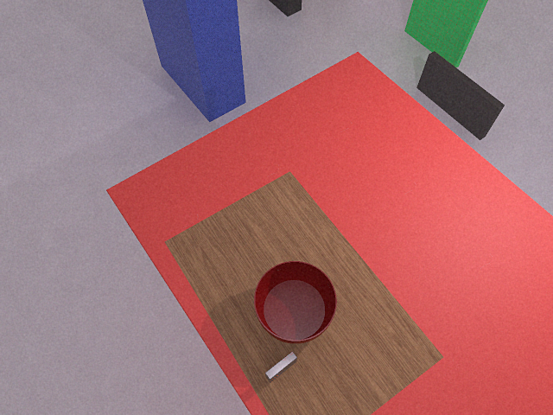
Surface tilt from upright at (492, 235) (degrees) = 90 degrees
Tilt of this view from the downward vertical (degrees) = 30 degrees
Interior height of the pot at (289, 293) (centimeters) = 6.1 centimeters
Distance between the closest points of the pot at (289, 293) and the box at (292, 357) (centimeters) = 1.3 centimeters
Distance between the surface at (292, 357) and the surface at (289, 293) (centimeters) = 13.6 centimeters
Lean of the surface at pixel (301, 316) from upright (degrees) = 90 degrees
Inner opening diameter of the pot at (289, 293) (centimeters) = 15.2 centimeters
